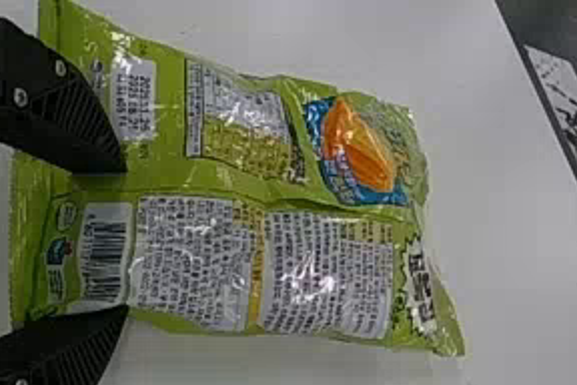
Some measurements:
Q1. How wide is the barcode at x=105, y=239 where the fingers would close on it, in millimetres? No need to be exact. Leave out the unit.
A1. 15

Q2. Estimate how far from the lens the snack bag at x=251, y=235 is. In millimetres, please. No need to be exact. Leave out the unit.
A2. 188

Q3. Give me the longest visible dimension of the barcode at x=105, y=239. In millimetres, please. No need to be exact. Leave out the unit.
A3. 30

